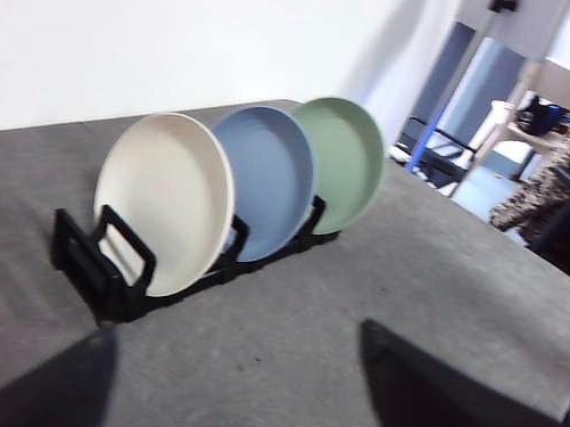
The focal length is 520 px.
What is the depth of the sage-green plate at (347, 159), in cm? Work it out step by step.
Real span ≈ 18.5 cm
Edges: (333, 98), (352, 220)
Span in pixels = √((352 − 333)² + (220 − 98)²) = 123 px
Depth = focal length × real span ÷ span in pixels = 520 × 18.5 ÷ 123 = 78.2 cm
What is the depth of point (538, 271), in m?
0.862
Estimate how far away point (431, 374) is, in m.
0.099
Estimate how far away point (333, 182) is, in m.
0.741
